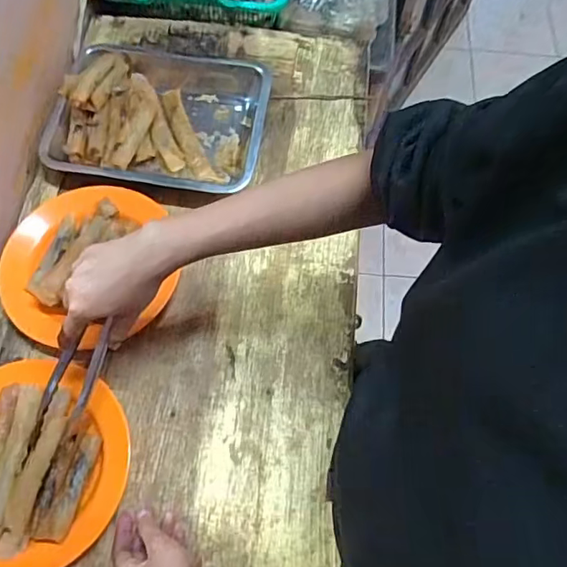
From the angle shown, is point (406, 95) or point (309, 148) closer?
point (309, 148)

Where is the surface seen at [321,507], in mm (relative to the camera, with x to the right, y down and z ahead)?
(39, 231, 560)

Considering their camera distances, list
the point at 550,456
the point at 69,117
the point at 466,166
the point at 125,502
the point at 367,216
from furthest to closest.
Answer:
the point at 69,117
the point at 125,502
the point at 367,216
the point at 466,166
the point at 550,456

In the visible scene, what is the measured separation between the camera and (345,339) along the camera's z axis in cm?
63.6

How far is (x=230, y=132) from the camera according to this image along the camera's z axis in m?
0.75

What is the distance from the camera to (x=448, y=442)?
0.30 metres

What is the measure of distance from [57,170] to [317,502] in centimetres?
50.7

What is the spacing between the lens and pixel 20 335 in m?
0.62

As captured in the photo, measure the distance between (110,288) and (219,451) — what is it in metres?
0.23

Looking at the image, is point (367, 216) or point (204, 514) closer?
point (367, 216)

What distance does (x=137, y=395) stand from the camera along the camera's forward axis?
603 millimetres

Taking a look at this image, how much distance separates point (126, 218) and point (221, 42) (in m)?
0.35

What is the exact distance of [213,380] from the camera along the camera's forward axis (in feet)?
2.01

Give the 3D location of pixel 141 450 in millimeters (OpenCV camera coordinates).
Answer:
(-153, 180, 580)

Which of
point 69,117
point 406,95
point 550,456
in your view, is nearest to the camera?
point 550,456

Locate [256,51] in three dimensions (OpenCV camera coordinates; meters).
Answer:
(-0.041, -0.354, 0.820)

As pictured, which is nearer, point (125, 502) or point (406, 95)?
point (125, 502)

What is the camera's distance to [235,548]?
1.782ft

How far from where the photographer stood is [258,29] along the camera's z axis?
32.24 inches

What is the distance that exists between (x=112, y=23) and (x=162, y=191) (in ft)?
1.11

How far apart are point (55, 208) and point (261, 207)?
34.5 centimetres

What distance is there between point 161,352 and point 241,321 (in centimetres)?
9.9

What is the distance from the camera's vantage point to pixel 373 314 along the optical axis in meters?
1.41
